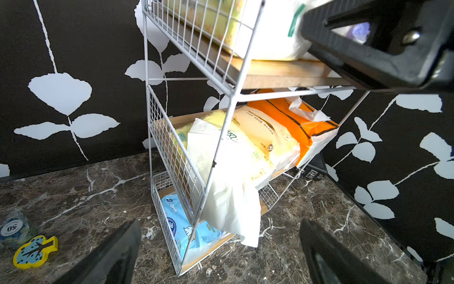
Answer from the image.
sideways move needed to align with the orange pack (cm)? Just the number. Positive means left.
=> -14.0
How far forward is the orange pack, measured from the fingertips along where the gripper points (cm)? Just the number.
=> 18.6
